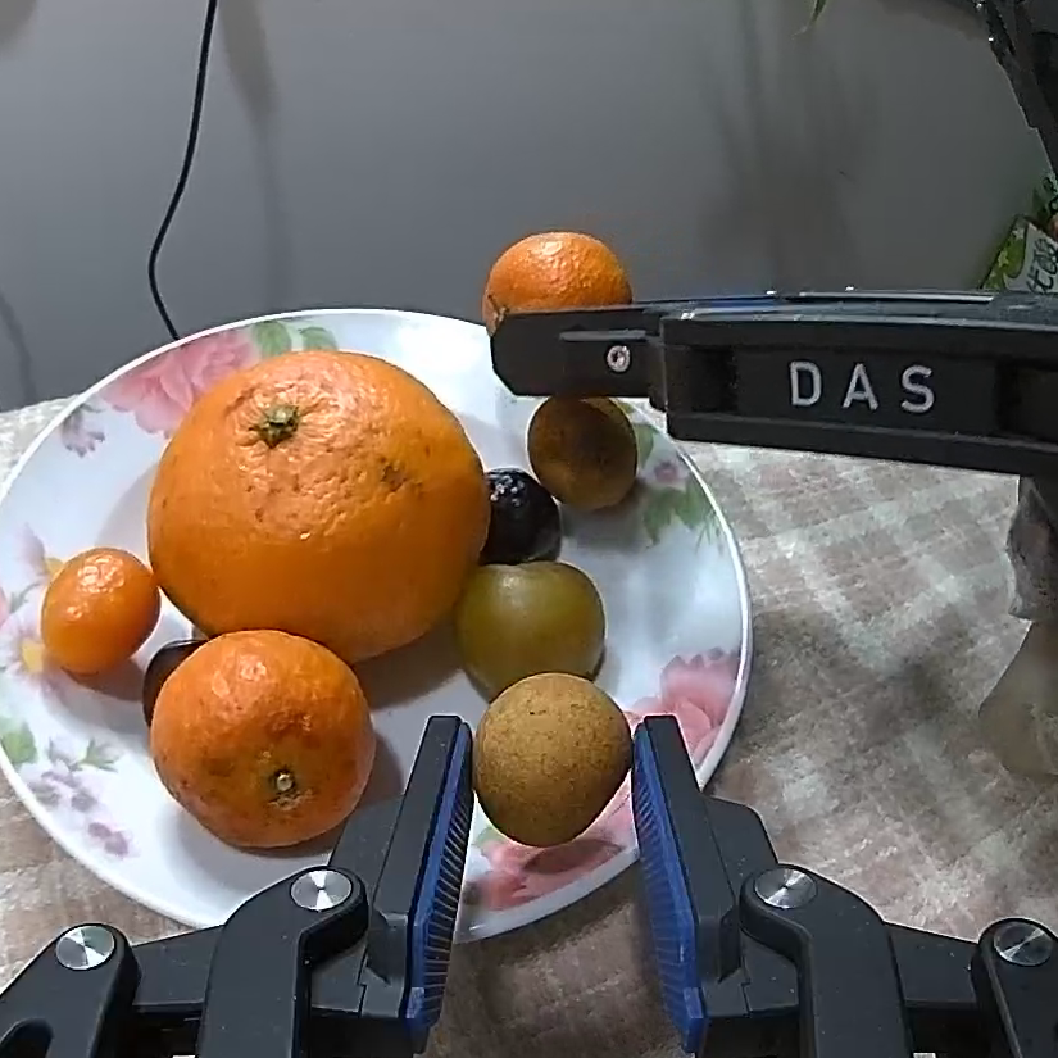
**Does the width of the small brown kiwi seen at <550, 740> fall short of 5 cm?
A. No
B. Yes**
B

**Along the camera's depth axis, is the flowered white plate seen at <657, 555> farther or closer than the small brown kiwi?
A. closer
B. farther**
B

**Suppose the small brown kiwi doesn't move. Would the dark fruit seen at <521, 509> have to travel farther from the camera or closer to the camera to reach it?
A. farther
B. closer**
B

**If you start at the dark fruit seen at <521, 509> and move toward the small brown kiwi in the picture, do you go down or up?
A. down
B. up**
A

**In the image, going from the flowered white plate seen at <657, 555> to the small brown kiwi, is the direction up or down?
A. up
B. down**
B

